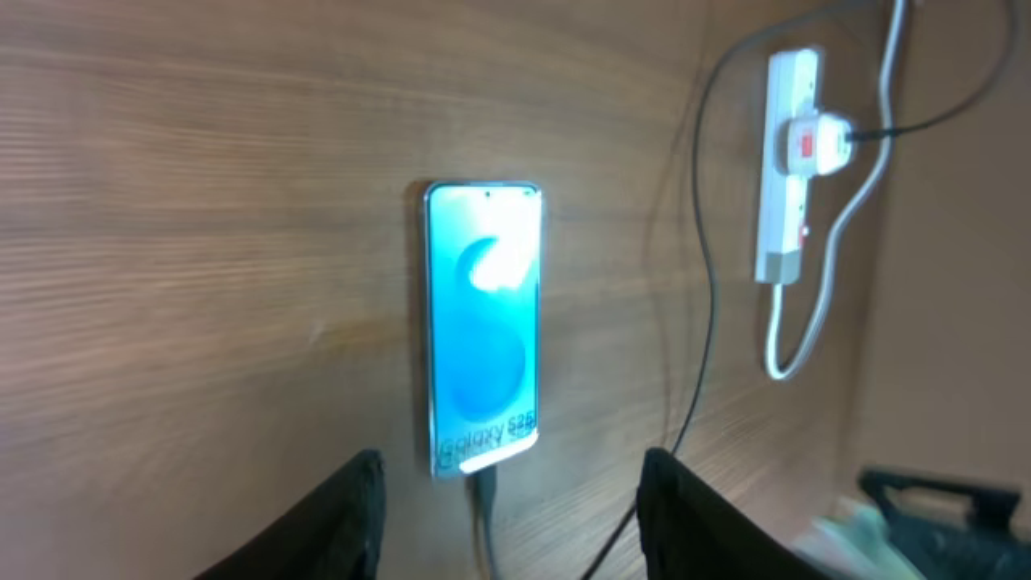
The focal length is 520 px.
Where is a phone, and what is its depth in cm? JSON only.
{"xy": [485, 216], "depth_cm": 25.1}
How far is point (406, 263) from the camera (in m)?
0.236
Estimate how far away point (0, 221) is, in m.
0.146
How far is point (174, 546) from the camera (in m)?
0.188
